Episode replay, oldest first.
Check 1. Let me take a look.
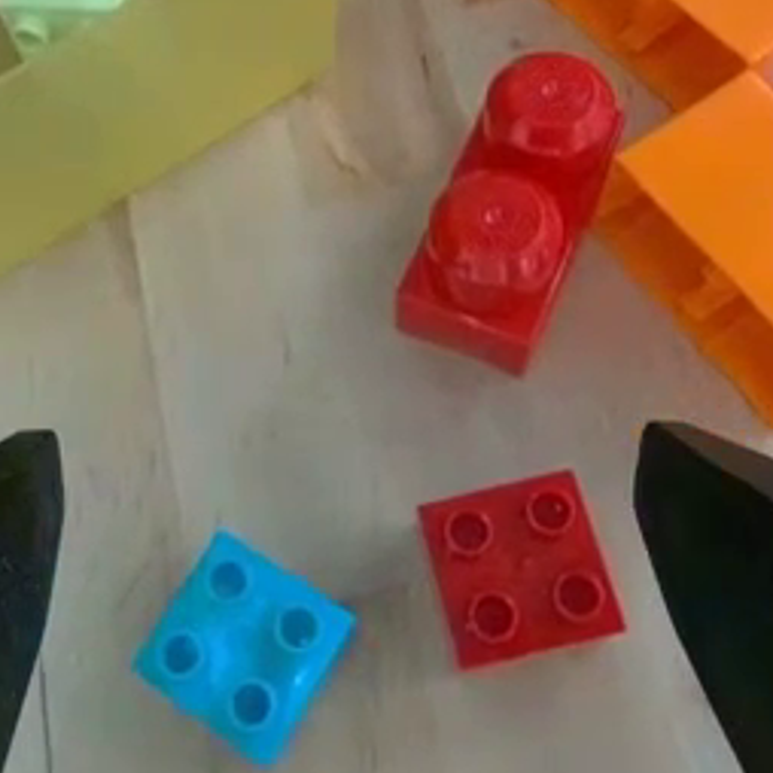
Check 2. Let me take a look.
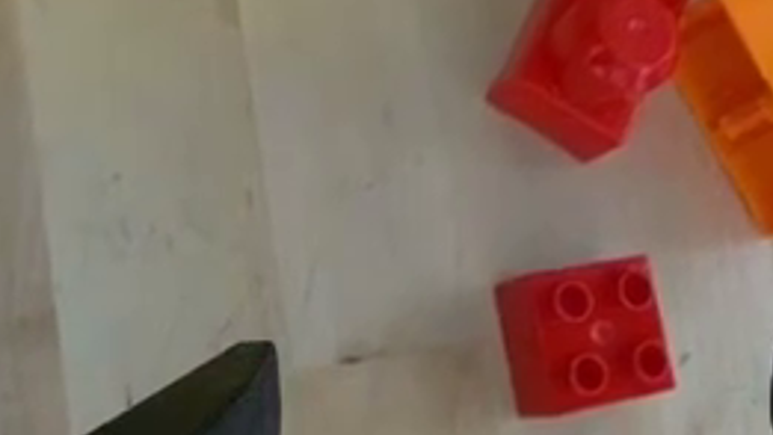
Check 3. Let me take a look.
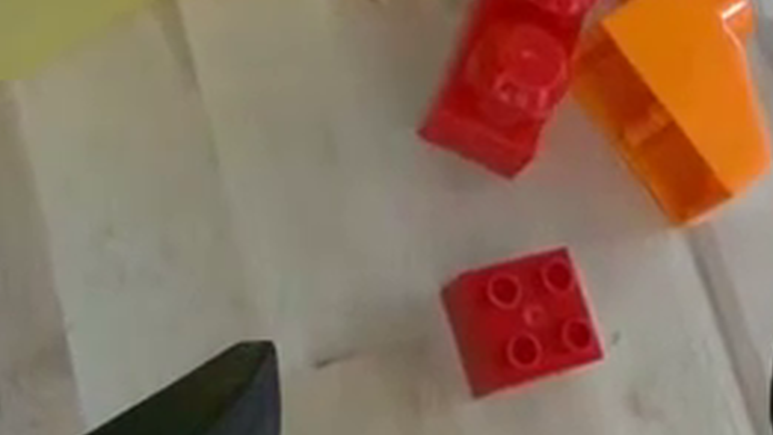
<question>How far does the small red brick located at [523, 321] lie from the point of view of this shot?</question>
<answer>From the viewpoint of this photo, the small red brick located at [523, 321] is 249 millimeters away.</answer>
